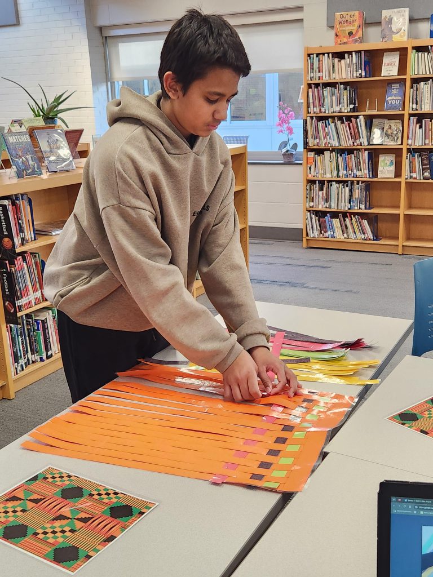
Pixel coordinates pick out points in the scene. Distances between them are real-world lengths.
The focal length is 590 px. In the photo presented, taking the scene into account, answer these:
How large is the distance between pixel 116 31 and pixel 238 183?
361 cm

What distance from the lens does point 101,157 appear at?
50.5 inches

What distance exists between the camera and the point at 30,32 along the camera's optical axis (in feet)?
24.3

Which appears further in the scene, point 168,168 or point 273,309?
point 273,309

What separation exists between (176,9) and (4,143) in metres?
4.19

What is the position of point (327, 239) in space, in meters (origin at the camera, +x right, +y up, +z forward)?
(1.16, 0.51, 6.20)

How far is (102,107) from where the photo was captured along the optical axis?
7.47 m

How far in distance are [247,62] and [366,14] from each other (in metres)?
5.18

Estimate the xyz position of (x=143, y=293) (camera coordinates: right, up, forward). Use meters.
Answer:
(-0.16, -0.01, 1.29)

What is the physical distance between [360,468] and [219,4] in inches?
255

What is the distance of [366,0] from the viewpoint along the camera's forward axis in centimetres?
573

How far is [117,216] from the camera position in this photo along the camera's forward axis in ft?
4.15

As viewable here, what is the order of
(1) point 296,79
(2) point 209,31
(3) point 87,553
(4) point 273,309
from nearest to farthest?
(3) point 87,553 → (2) point 209,31 → (4) point 273,309 → (1) point 296,79

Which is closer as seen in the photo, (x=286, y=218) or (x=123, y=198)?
(x=123, y=198)

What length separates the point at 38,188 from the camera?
10.2 ft

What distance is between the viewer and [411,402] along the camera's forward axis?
1347 mm

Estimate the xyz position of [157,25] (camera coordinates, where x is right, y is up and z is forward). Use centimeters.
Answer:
(-69, 309, 696)

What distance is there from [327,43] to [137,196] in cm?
548

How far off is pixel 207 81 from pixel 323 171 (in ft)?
16.5

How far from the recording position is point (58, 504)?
101cm

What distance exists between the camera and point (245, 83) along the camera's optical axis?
6836 mm

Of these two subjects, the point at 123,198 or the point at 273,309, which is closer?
the point at 123,198

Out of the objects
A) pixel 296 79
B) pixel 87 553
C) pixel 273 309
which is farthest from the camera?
pixel 296 79
